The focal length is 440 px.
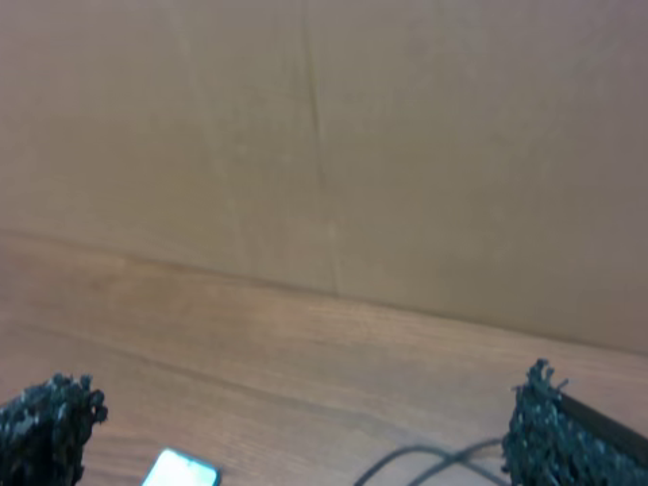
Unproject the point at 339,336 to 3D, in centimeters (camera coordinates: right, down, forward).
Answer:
(1.9, 12.0, 56.4)

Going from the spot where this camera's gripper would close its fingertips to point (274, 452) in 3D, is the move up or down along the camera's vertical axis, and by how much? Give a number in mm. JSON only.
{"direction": "down", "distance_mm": 188}

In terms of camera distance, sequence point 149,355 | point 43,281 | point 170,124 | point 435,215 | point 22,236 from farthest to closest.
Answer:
point 22,236
point 43,281
point 149,355
point 170,124
point 435,215

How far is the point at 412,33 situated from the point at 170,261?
51.6cm

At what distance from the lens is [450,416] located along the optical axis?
1.544 ft

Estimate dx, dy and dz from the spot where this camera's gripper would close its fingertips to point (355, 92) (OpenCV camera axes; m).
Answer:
(0.034, -0.178, 0.323)

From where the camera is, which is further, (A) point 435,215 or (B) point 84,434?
(A) point 435,215

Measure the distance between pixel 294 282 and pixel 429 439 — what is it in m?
0.275

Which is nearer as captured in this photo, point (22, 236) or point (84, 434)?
point (84, 434)

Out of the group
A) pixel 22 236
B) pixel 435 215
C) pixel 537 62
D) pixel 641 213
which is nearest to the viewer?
pixel 537 62

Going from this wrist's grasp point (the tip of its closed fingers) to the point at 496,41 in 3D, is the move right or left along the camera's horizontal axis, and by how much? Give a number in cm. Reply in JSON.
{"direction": "right", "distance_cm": 14.0}

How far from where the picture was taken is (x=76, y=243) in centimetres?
78.9

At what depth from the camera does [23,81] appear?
22.27 inches

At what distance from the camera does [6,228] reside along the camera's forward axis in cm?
85.8

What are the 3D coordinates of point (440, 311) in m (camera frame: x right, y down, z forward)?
(0.148, 0.087, 0.565)

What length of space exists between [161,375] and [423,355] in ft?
1.077

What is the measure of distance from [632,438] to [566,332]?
0.511m

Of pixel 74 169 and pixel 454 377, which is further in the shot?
pixel 74 169

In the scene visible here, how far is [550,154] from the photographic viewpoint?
0.393 m

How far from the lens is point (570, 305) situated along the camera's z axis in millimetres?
491

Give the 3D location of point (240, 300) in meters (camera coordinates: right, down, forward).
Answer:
(-0.121, 0.083, 0.633)

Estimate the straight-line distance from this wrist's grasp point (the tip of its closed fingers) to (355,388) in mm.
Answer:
435

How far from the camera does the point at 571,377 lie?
48.8cm

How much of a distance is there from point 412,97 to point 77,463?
1.262ft

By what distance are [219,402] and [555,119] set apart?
45.4 centimetres

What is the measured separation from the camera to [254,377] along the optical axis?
533mm

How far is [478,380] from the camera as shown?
1.632 feet
